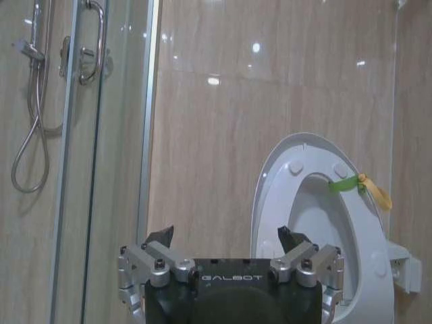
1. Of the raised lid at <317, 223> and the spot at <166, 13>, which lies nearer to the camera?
The raised lid at <317, 223>.
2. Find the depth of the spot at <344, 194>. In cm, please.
61.7 centimeters.
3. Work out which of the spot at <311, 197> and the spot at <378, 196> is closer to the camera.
The spot at <378, 196>.
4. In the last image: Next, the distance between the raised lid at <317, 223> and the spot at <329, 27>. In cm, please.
69.6 centimeters.
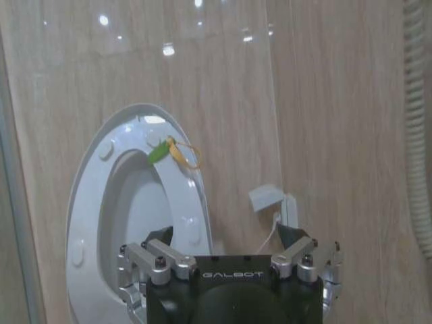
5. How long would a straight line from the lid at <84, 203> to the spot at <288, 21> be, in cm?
71.7 centimeters.
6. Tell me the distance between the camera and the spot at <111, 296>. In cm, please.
55.2 centimeters.
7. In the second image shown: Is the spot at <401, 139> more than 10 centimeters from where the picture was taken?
Yes.
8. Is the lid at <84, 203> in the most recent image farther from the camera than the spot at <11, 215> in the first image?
No.
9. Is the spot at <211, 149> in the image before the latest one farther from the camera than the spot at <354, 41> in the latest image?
Yes.
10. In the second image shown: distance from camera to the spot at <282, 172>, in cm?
89.2 centimeters.
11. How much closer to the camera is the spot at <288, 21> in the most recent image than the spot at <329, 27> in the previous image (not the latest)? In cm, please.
29.4 centimeters.
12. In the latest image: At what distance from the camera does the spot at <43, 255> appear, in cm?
91.8 centimeters.
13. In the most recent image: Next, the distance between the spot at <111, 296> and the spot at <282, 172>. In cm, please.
67.8 centimeters.
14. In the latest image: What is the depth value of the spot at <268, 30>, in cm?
87.1 centimeters.
